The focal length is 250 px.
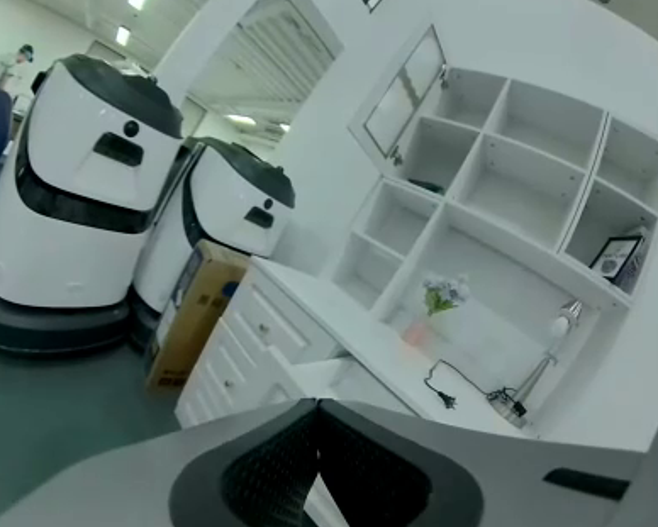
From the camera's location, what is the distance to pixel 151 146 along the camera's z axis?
2.324 ft

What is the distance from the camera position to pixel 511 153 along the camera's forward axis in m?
0.809

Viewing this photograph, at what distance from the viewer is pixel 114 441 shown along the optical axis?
569 mm

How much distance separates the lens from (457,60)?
1.191 m

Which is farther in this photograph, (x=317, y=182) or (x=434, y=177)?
(x=317, y=182)

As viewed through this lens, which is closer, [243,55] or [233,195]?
[233,195]

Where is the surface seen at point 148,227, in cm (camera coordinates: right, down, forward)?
(-72.6, -14.9, 89.4)

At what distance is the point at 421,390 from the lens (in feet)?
1.708

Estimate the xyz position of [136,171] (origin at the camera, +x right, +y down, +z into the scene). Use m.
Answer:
(-0.640, -0.314, 0.706)

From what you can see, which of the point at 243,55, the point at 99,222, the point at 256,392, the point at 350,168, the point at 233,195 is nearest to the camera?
the point at 256,392

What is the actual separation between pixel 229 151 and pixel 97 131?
22.16 inches

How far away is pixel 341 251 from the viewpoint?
3.411 feet

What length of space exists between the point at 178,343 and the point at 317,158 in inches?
50.92

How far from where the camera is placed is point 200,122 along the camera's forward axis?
5.267 meters

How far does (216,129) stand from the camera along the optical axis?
17.679ft

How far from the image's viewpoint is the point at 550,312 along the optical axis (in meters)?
0.777

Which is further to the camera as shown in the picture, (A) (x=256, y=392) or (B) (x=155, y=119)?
(B) (x=155, y=119)

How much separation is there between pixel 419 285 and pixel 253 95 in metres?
4.536

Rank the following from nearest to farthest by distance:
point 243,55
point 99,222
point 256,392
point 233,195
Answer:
point 256,392
point 99,222
point 233,195
point 243,55

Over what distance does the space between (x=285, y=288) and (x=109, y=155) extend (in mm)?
689

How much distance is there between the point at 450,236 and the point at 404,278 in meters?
0.321

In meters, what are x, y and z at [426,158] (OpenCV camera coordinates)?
(0.459, -0.493, 1.126)

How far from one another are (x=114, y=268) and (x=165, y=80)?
1121 millimetres
